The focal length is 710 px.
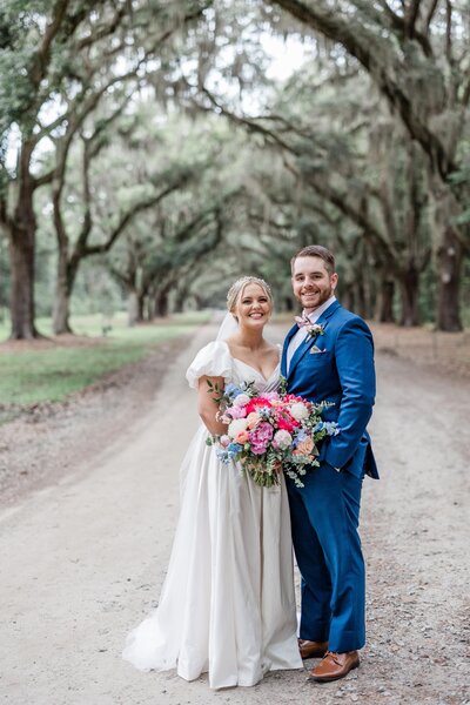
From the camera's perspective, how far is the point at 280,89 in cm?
2348

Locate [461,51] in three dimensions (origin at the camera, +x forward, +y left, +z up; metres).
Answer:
(20.55, -6.51, 8.67)

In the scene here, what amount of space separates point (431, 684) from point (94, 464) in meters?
4.96

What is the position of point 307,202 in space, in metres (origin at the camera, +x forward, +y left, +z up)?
(29.08, -2.94, 6.10)

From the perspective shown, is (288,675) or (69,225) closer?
(288,675)

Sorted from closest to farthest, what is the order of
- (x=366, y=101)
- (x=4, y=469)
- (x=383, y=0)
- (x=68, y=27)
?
(x=4, y=469) < (x=68, y=27) < (x=383, y=0) < (x=366, y=101)

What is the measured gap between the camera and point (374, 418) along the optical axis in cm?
967

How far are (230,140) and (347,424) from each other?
26.5 metres

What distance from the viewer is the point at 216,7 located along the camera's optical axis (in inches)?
632

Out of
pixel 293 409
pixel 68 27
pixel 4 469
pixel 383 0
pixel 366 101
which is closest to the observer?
pixel 293 409

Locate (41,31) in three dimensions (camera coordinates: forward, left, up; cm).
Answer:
(1241, 336, 559)

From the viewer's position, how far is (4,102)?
10.5m

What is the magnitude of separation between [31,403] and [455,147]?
11205 millimetres

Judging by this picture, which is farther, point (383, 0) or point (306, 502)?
point (383, 0)

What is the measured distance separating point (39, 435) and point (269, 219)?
29.0 metres

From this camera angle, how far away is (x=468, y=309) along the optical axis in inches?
1240

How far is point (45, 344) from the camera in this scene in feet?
68.3

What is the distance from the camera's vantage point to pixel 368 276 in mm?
37812

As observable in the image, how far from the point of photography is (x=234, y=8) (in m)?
17.2

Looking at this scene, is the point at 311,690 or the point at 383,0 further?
the point at 383,0

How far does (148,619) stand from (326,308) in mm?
1832

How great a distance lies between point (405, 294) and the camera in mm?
28297

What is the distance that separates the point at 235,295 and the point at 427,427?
644 centimetres
